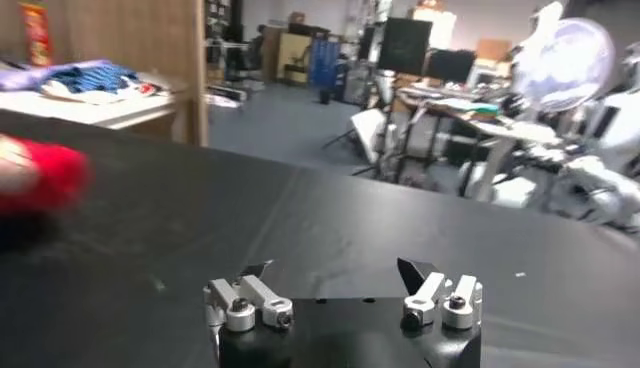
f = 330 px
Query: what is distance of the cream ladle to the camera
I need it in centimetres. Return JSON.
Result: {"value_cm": null}
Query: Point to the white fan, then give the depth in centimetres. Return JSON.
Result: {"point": [565, 59], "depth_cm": 130.8}
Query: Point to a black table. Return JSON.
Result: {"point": [330, 230]}
